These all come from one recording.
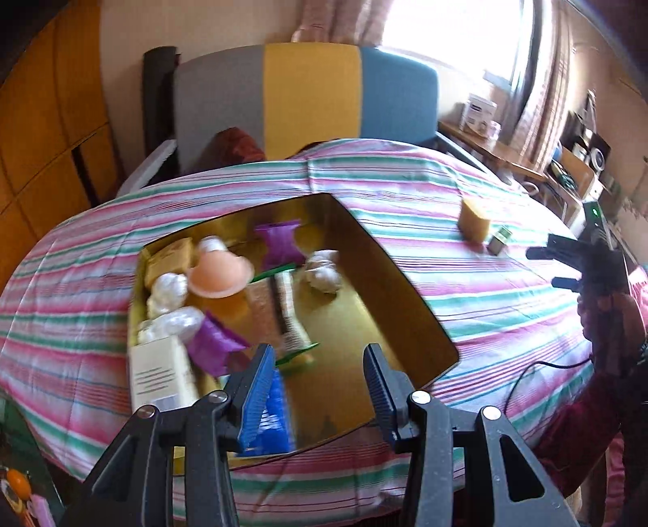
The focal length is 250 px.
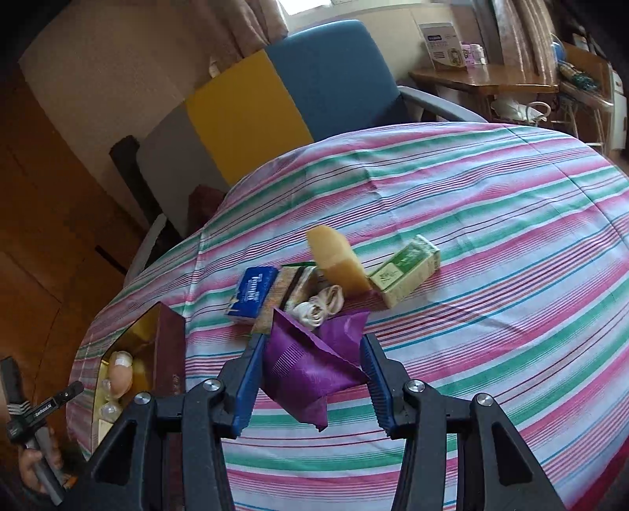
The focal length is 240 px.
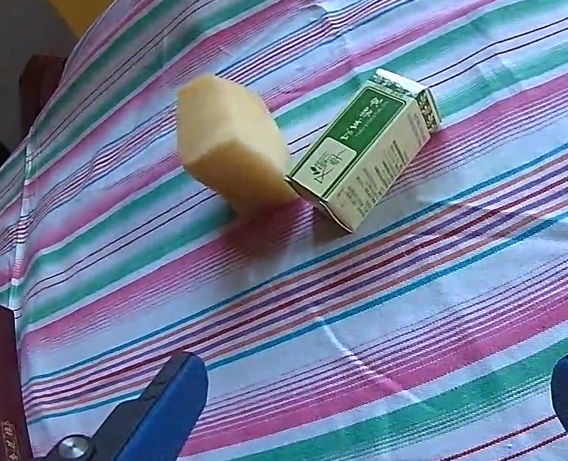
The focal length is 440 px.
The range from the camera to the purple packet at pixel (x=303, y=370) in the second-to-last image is 10.2 cm.
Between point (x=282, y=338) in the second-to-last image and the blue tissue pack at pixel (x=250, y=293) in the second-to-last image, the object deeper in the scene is the blue tissue pack at pixel (x=250, y=293) in the second-to-last image.
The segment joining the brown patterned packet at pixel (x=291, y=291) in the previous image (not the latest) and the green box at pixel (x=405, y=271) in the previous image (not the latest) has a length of 11.8 cm.
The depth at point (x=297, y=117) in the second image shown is 71.7 cm.
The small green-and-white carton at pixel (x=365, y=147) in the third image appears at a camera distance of 18.1 cm.
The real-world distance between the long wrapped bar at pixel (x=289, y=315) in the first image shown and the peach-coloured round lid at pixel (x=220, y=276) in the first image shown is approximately 8.9 cm.
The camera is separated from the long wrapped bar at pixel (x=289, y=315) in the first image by 21.8 cm.
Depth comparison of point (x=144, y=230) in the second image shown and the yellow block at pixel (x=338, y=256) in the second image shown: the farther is point (x=144, y=230) in the second image shown.
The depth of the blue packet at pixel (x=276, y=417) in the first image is 16.9 cm.
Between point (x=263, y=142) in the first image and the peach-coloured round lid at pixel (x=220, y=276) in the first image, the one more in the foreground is the peach-coloured round lid at pixel (x=220, y=276) in the first image.
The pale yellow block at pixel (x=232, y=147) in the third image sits 19.3 cm from the camera.
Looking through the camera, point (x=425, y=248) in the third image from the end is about 35.3 cm away.
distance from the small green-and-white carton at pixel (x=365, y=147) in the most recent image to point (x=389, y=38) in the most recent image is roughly 10.8 cm
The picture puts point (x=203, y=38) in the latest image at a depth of 32.4 cm.
